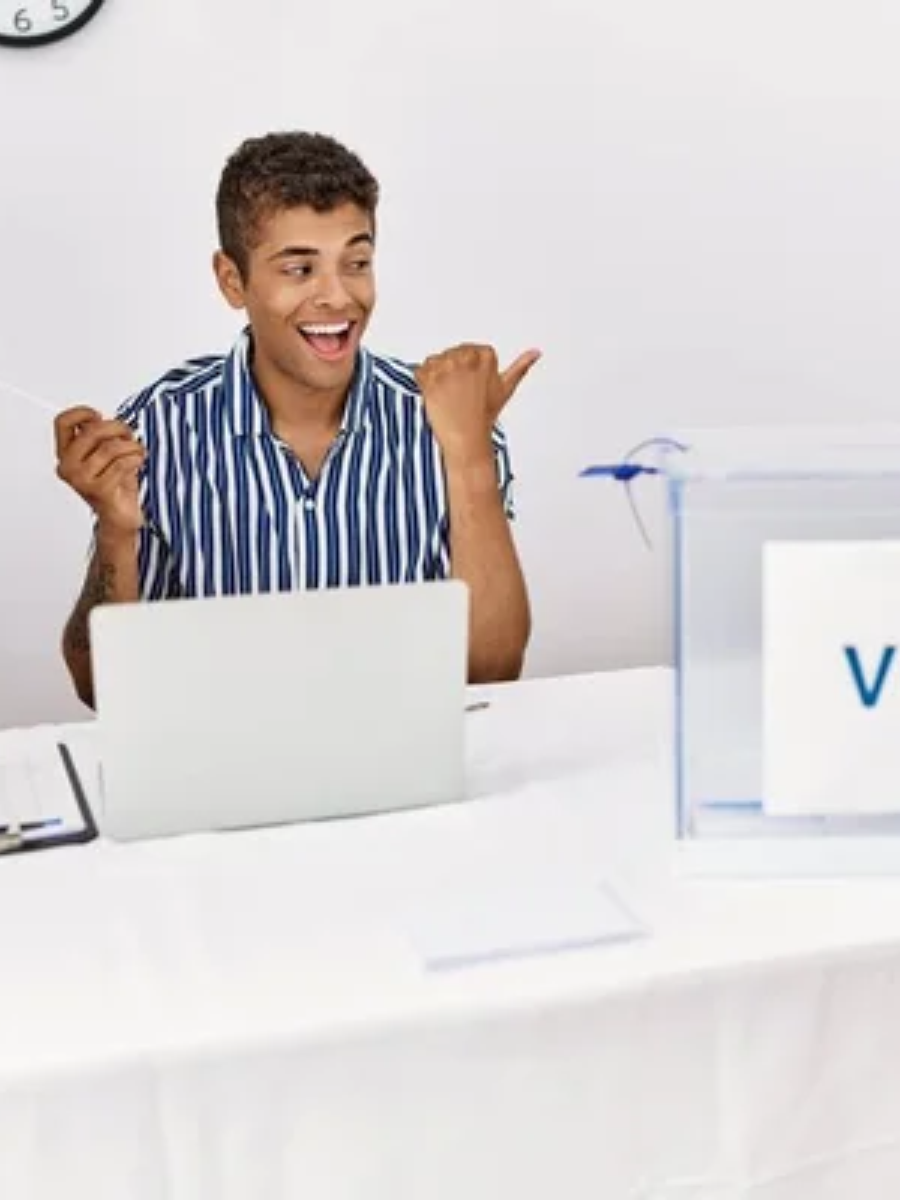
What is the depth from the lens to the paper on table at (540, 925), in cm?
106.6
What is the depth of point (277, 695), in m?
1.22
